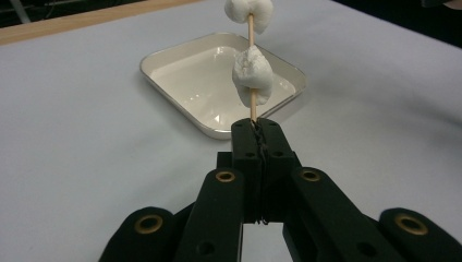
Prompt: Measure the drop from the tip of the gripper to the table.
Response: 8.9 cm.

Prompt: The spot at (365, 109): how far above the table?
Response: 0.0 cm.

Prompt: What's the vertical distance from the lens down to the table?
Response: 17.1 cm.

